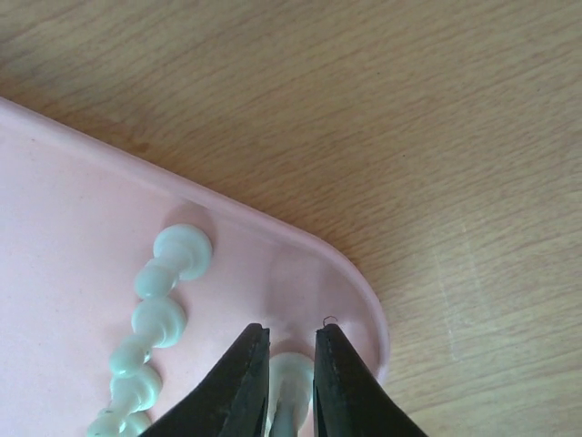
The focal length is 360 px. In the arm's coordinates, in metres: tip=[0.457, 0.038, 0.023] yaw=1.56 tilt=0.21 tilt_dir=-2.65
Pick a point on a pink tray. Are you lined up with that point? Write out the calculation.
Pink tray: at (87, 207)
Where the gripper would land: (298, 326)
Offset right in the image ≈ -0.060 m
Offset up in the image ≈ 0.034 m
Image right, in the arm's axes = (cos(yaw), sin(yaw)) = (cos(1.56), sin(1.56)) = (0.011, 1.000)
Image up, in the arm's axes = (-sin(yaw), cos(yaw)) = (-1.000, 0.011)
Move = offset right · image right + offset up · image up = -0.060 · (0.011, 1.000) + 0.034 · (-1.000, 0.011) = (-0.035, -0.060) m
Goal = tip + move = (0.457, 0.038) + (-0.035, -0.060) = (0.422, -0.022) m
Length of the move = √((-0.035)² + (-0.060)²) = 0.069 m
Lined up (within 0.02 m)? 0.069 ≥ 0.02, so no
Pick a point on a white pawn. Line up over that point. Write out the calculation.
White pawn: at (183, 248)
Where the gripper would land: (298, 326)
Offset right in the image ≈ -0.029 m
Offset up in the image ≈ 0.025 m
Image right, in the arm's axes = (cos(yaw), sin(yaw)) = (cos(1.56), sin(1.56)) = (0.011, 1.000)
Image up, in the arm's axes = (-sin(yaw), cos(yaw)) = (-1.000, 0.011)
Move = offset right · image right + offset up · image up = -0.029 · (0.011, 1.000) + 0.025 · (-1.000, 0.011) = (-0.025, -0.029) m
Goal = tip + move = (0.457, 0.038) + (-0.025, -0.029) = (0.432, 0.009) m
Length of the move = √((-0.025)² + (-0.029)²) = 0.038 m
Lined up already (within 0.02 m)? 0.038 ≥ 0.02, so no
